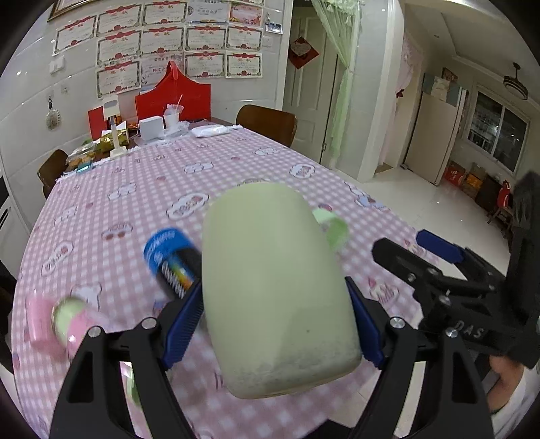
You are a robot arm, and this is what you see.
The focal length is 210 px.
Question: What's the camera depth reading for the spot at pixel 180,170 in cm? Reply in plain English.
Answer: The spot at pixel 180,170 appears at a camera distance of 48.9cm.

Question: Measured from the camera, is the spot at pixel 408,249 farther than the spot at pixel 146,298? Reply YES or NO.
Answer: YES.

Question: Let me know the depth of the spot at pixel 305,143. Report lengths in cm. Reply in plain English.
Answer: Judging by eye, the spot at pixel 305,143 is 234.5cm from the camera.

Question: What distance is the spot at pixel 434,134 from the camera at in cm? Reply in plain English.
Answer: From the lens, the spot at pixel 434,134 is about 229.0cm away.

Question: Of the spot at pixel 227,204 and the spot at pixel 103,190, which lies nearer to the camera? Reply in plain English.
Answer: In the depth comparison of the spot at pixel 227,204 and the spot at pixel 103,190, the closer one is the spot at pixel 227,204.

